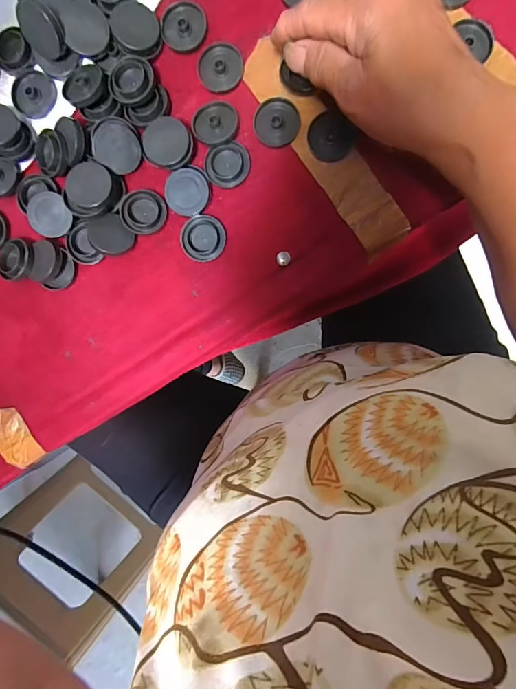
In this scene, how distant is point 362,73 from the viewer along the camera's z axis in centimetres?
20.5

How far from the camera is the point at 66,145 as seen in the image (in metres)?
0.289

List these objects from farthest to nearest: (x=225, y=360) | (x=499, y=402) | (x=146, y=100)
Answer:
(x=225, y=360) → (x=146, y=100) → (x=499, y=402)

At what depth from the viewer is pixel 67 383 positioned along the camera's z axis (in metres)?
0.317

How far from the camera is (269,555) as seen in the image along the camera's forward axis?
185 millimetres

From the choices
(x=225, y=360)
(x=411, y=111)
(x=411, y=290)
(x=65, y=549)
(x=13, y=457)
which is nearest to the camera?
(x=411, y=111)

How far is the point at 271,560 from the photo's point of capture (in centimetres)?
18.3

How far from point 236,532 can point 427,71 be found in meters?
0.251

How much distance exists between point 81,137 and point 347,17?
0.643 feet

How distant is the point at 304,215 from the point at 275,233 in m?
0.025

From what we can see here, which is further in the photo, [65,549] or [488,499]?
[65,549]

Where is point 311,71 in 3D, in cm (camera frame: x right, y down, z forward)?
(3.2, -16.3, 23.3)

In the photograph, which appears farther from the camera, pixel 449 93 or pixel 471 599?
pixel 449 93

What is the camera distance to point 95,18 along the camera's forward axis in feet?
0.903

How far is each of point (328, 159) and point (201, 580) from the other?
0.911 ft

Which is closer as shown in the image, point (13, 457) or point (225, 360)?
point (13, 457)

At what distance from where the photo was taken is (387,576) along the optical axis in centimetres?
15.7

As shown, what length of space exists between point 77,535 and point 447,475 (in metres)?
1.420

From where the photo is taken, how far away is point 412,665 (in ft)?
0.417

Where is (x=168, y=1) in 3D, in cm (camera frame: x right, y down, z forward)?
(-6.5, -24.9, 28.6)

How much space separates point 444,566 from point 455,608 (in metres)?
0.014

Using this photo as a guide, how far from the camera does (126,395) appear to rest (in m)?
0.318

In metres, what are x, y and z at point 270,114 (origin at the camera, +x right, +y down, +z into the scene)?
(0.009, -0.165, 0.282)
